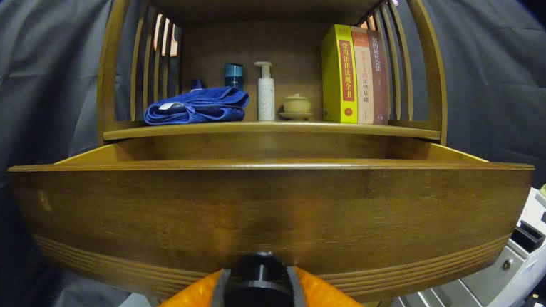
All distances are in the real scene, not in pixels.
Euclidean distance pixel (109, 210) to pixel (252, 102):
24.9 inches
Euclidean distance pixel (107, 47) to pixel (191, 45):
16.9 inches
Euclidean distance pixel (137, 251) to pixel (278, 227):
4.4 inches
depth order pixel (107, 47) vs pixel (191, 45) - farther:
Pixel (191, 45)
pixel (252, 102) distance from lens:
28.4 inches
